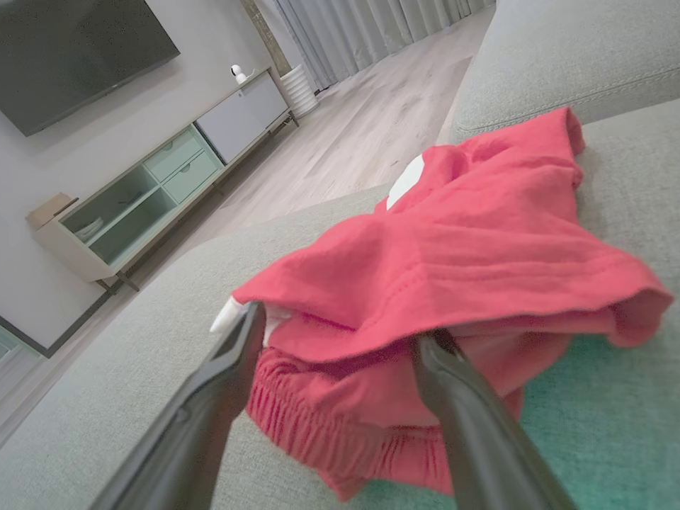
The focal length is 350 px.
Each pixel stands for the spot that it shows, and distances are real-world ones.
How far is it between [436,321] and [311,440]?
0.160ft

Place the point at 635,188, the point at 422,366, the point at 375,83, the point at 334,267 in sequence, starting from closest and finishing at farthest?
the point at 422,366
the point at 334,267
the point at 635,188
the point at 375,83

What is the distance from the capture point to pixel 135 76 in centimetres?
219.2

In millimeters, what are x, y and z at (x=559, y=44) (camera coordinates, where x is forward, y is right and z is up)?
(441, 266, 256)

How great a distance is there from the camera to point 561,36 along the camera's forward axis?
17.80 inches

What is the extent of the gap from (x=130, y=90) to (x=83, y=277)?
1.240 meters

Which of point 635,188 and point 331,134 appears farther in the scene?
point 331,134

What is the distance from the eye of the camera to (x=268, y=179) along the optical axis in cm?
219.0

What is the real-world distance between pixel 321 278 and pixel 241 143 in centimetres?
259.2

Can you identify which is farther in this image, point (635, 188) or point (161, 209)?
point (161, 209)

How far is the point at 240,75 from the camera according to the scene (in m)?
2.742

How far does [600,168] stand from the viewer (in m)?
0.197

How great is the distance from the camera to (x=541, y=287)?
0.097m

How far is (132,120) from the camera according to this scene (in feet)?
7.297

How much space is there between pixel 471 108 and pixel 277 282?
0.464m

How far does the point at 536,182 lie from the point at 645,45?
353 mm

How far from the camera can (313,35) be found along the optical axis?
11.719 feet

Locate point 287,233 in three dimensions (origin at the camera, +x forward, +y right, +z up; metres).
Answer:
(0.362, -0.054, 0.022)

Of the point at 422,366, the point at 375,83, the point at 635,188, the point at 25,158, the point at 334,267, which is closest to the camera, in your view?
the point at 422,366

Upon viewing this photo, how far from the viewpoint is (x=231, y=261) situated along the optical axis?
38.1 centimetres

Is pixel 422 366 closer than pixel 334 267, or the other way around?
pixel 422 366

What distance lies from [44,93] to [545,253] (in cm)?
245.9

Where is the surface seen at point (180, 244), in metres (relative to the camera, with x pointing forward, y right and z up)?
(2.075, -0.953, 0.065)
